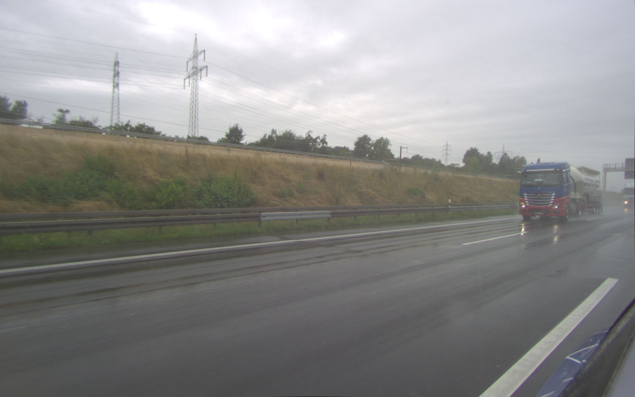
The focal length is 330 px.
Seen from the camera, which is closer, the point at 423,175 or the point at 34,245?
the point at 34,245

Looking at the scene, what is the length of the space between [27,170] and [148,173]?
176 inches

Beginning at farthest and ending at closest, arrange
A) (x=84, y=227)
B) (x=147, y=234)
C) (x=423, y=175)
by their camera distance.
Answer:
1. (x=423, y=175)
2. (x=147, y=234)
3. (x=84, y=227)

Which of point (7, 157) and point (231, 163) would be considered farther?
point (231, 163)

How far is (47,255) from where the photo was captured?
8992mm

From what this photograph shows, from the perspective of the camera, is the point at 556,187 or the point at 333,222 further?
the point at 556,187

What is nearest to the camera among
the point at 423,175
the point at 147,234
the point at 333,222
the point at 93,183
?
the point at 147,234

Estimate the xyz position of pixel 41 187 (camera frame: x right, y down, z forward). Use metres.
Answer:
(-9.95, -0.27, 12.01)

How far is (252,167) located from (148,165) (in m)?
6.52

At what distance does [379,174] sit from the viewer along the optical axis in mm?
29799

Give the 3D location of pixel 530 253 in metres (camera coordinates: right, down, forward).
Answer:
(5.54, 1.44, 8.38)

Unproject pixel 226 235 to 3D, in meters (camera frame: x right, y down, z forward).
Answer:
(-3.22, 1.46, 12.13)

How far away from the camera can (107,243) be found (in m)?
9.78

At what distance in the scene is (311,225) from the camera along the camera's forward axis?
15.1 meters

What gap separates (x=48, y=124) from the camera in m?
54.5

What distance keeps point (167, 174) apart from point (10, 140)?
256 inches

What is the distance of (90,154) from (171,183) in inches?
133

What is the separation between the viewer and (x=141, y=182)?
49.5 ft

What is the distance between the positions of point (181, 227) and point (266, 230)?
3289 millimetres

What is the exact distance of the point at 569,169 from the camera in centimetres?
2097

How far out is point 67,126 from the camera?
56.3 metres

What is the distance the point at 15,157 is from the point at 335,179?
18.2m

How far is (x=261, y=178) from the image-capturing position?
2042 centimetres
